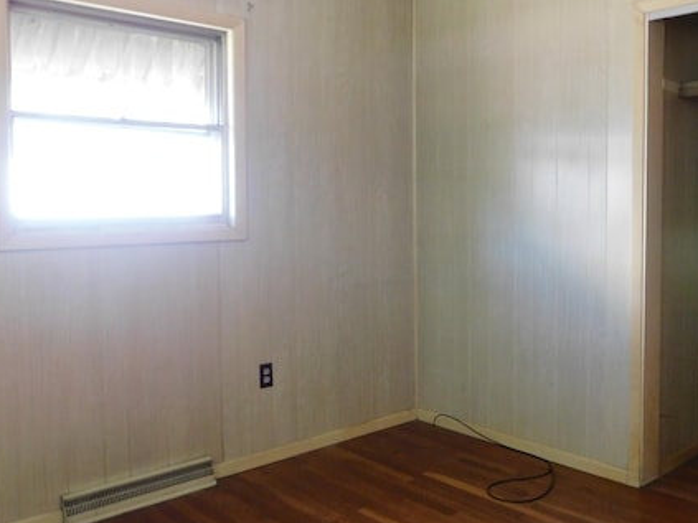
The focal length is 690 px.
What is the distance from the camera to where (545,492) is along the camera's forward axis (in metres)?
3.11

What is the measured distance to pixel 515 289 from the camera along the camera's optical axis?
3.61 metres

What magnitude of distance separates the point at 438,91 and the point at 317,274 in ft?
4.16

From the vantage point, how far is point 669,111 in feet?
10.2

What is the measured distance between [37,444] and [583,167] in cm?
265

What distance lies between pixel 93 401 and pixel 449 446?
180cm

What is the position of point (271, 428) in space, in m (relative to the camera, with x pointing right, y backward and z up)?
(-0.38, -3.59, -0.84)

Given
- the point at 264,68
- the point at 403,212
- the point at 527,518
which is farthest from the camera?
the point at 403,212

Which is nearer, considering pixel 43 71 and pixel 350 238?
pixel 43 71

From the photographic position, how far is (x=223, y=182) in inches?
134

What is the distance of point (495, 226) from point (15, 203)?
7.41 feet

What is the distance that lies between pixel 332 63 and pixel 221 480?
2.17 m

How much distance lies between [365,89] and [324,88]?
286mm

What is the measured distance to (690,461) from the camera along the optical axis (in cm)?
342

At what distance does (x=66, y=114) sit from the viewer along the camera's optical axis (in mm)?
2955

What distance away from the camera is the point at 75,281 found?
9.77 ft

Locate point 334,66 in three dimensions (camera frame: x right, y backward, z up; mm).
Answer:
(-76, -3705, 1043)

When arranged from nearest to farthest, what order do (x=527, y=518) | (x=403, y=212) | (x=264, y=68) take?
(x=527, y=518)
(x=264, y=68)
(x=403, y=212)

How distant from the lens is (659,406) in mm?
3188

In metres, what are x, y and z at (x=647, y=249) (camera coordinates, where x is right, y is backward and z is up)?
(1.35, -3.03, 0.05)

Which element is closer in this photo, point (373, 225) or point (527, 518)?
point (527, 518)

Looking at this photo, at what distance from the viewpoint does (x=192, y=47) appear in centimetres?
329

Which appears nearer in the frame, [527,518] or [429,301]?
[527,518]
